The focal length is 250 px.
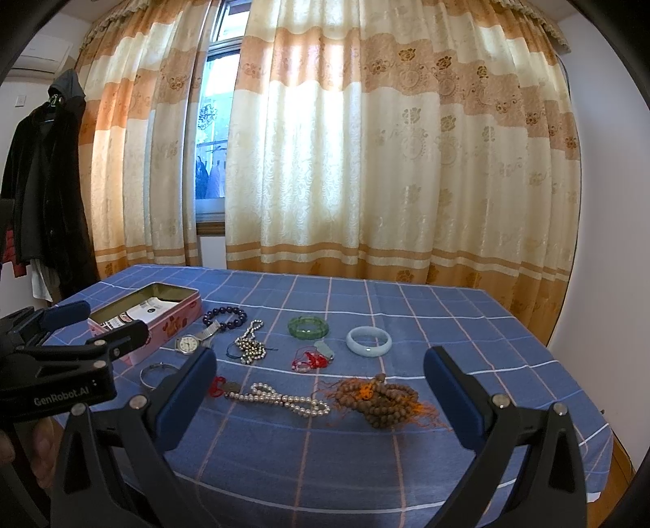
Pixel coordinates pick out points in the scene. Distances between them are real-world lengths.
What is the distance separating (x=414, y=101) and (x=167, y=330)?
112.2 centimetres

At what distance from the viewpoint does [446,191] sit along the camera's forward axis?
0.897 meters

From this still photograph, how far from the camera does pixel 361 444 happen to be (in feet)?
0.676

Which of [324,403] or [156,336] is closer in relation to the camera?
[324,403]

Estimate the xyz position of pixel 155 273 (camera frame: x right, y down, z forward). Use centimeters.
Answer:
(-49.7, -1.2, 65.3)

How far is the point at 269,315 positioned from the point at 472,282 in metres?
0.995

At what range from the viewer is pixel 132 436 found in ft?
0.149

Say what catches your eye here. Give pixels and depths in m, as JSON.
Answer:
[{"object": "pearls", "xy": [284, 400], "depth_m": 0.255}]

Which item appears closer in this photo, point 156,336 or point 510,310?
point 156,336

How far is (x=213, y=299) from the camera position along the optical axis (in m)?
0.514

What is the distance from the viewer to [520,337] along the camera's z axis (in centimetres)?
37.2

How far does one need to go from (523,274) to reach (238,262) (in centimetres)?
138.9

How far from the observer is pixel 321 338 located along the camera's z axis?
0.399 meters

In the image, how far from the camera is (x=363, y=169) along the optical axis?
0.873 m

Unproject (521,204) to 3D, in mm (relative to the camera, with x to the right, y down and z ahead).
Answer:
(970, -344, 842)

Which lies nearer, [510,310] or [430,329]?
[430,329]

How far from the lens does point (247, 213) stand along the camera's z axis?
0.982 meters

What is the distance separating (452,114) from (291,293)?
100.3 centimetres
